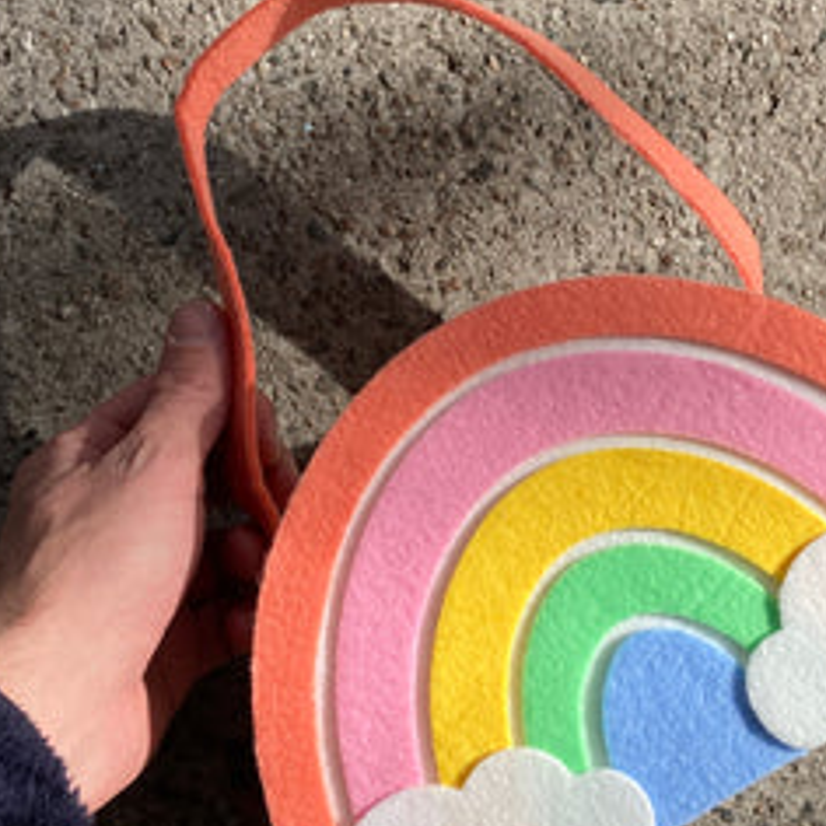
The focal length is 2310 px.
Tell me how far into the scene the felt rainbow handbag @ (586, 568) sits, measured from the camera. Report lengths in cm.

It's 64.0cm away.

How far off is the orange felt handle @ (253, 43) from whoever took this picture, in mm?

I'd estimate 659mm.

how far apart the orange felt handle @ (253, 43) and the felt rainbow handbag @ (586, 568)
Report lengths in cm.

Roughly 17.7cm.

